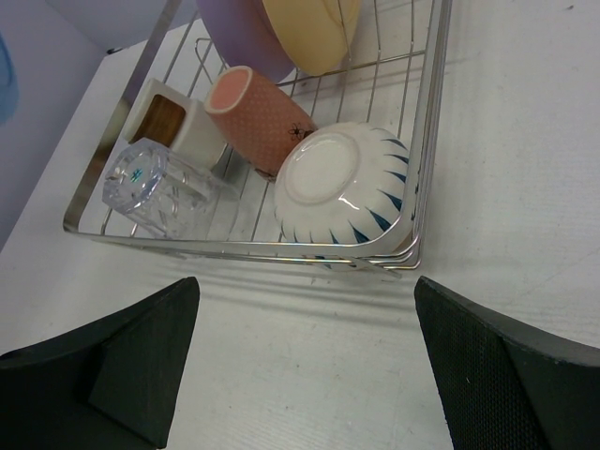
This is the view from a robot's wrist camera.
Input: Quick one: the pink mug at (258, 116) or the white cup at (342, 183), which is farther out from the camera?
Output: pink mug
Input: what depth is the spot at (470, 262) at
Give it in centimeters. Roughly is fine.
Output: 25
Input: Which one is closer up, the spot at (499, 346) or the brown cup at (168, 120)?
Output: spot at (499, 346)
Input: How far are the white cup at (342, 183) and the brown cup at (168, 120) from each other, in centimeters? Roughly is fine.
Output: 19
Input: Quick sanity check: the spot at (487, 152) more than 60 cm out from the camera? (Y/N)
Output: N
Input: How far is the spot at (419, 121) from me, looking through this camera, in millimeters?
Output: 185
